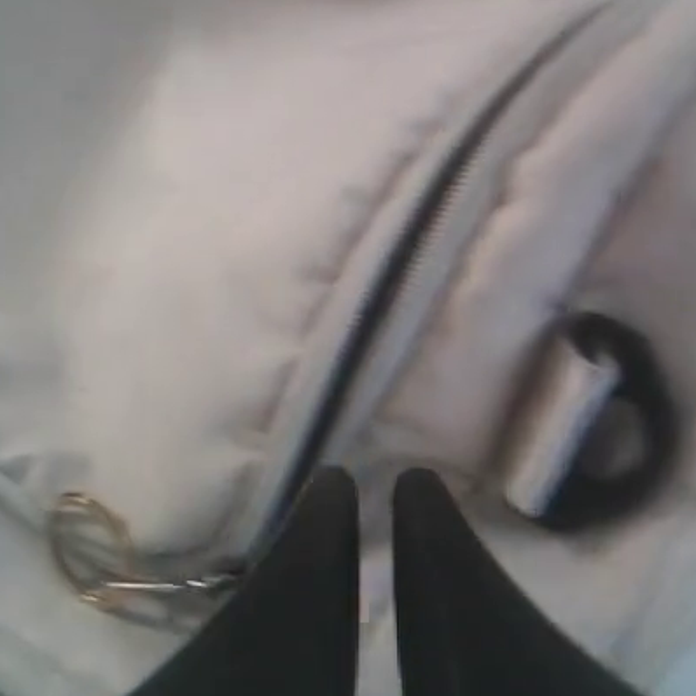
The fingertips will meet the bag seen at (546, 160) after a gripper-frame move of 0.036 m to the right, 0.040 m up and 0.076 m forward.
